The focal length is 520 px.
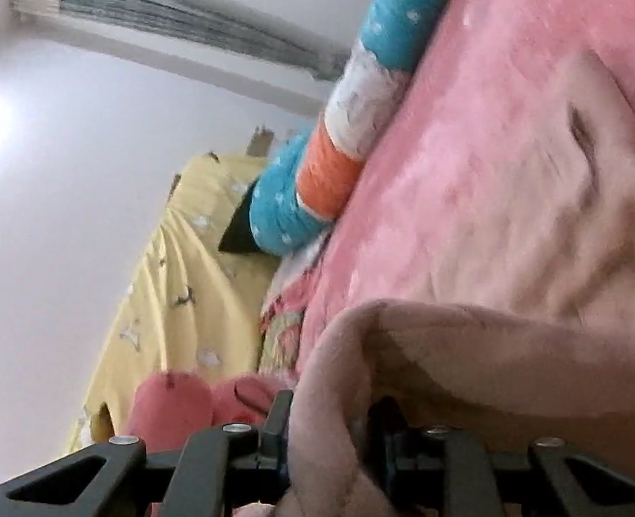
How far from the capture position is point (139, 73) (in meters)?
2.579

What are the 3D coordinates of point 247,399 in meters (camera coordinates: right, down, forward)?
(-0.133, 0.260, 0.954)

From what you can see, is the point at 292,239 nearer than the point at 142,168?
Yes

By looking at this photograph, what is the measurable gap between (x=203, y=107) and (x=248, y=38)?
414 mm

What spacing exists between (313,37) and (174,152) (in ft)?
3.007

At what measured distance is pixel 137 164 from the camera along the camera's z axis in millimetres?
2181

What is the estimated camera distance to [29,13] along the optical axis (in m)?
2.415

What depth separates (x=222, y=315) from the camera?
163.3cm

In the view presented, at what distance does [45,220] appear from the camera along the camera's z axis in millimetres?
1877

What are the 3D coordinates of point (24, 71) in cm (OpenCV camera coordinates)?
(-154.5, -100.5, 234.8)

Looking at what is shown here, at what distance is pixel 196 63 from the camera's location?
2598 mm

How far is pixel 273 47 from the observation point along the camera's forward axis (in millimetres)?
2509

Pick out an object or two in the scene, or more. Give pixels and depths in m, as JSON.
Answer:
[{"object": "yellow sheet", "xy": [179, 284], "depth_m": 1.682}]

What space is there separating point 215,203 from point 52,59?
1.466 metres

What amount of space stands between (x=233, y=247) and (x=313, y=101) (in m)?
1.218

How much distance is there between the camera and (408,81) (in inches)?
44.06
